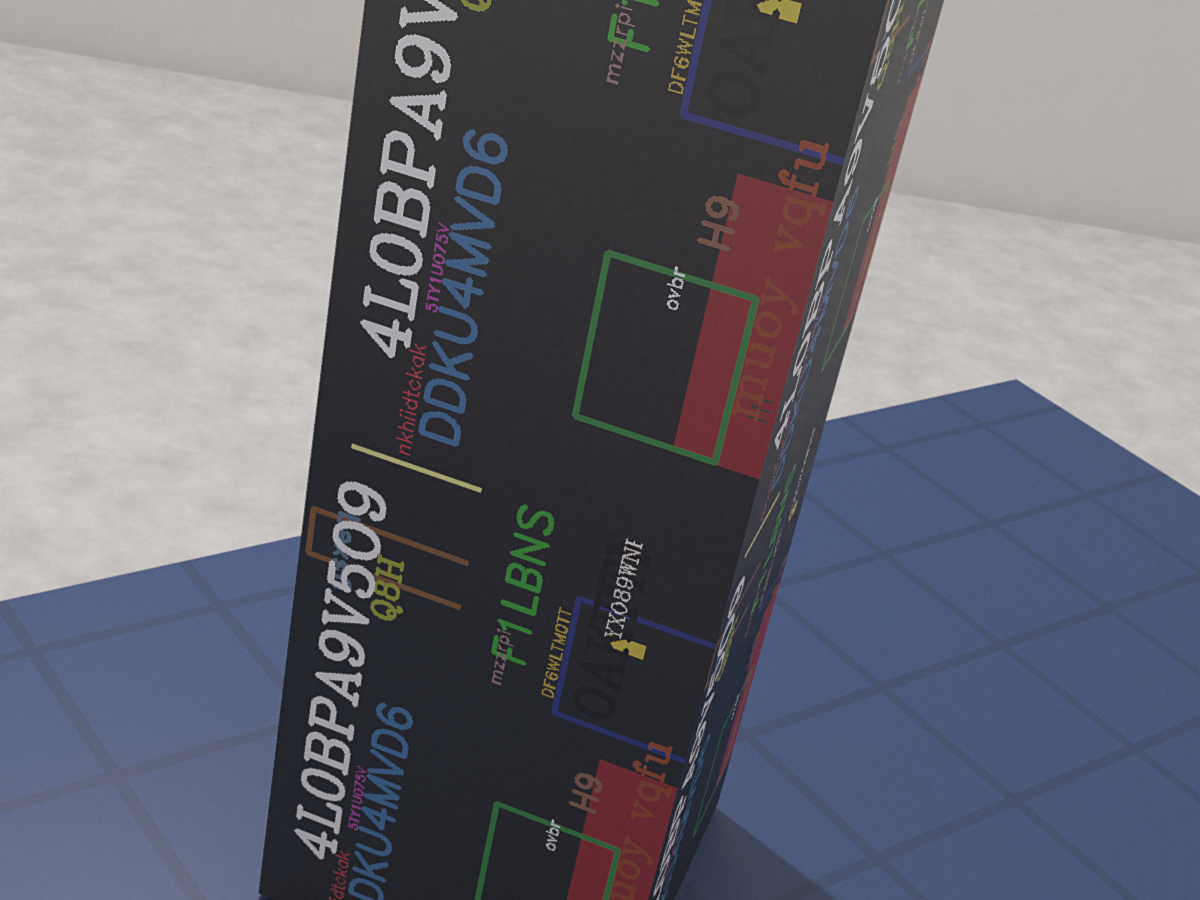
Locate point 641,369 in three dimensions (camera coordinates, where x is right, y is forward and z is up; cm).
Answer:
(0.6, 24.8, 1.1)

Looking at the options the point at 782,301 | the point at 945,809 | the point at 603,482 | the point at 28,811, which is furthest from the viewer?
the point at 945,809

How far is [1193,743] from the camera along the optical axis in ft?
1.353

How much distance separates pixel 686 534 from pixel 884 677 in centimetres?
17.0

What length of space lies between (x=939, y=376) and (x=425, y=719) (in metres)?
2.288

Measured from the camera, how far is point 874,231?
0.292 meters

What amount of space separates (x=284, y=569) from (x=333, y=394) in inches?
5.80

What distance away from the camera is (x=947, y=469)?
0.507m

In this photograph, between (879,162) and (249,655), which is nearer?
(879,162)

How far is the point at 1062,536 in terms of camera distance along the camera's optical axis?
0.486 meters

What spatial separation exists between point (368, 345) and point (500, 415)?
0.022 meters

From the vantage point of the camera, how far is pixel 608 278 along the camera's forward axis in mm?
243

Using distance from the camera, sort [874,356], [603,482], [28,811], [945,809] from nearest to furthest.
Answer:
1. [603,482]
2. [28,811]
3. [945,809]
4. [874,356]

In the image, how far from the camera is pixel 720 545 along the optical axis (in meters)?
0.256

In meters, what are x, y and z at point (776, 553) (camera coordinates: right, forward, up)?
(0.031, 0.309, -0.018)

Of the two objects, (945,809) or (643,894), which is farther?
(945,809)

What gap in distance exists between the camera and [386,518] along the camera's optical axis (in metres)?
0.273

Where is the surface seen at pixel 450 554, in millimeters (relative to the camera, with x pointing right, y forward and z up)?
(-23, 272, -16)

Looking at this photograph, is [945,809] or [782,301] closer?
[782,301]

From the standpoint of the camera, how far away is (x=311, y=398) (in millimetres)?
2134

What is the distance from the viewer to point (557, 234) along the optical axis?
24.3 centimetres

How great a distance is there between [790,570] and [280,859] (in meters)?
0.174

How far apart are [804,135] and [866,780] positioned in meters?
0.191
